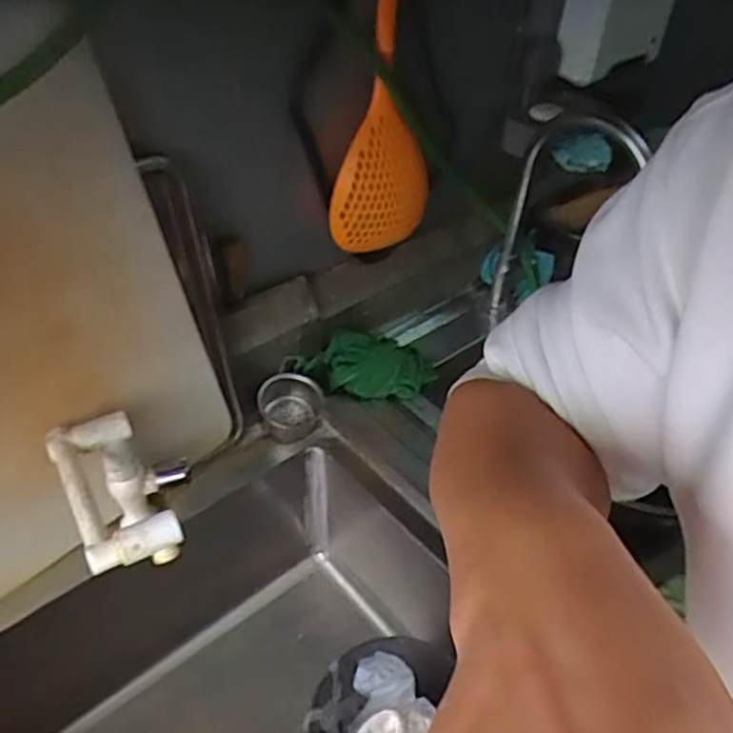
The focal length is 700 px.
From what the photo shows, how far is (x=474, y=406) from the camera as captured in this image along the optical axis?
362 mm

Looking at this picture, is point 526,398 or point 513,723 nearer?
point 513,723

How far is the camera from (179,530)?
544mm

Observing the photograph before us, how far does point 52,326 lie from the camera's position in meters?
0.61

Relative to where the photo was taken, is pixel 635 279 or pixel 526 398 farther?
pixel 526 398

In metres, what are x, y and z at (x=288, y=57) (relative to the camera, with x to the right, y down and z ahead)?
(-0.070, -0.280, 0.632)

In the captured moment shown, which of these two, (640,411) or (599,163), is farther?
(599,163)

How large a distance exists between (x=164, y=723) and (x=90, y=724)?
0.08 meters

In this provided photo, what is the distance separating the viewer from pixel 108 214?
0.55m

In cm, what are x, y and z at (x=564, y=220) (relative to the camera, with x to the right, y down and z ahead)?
(29.3, -21.7, 103.4)

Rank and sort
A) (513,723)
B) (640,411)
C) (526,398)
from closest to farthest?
(513,723), (640,411), (526,398)

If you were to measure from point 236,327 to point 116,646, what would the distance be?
414mm

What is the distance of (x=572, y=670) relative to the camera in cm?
17.5

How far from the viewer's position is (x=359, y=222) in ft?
2.61

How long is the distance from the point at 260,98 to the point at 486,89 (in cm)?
36.3

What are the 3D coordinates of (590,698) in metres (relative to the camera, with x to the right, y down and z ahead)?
(0.054, 0.080, 0.167)

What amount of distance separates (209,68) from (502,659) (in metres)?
0.45

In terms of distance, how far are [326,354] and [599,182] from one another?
0.50 m

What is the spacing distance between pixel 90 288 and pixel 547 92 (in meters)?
0.68

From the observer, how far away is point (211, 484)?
2.536ft

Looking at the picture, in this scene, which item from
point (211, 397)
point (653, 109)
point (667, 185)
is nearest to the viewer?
point (667, 185)

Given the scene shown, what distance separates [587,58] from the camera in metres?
0.92

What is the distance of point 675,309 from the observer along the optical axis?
0.27 metres
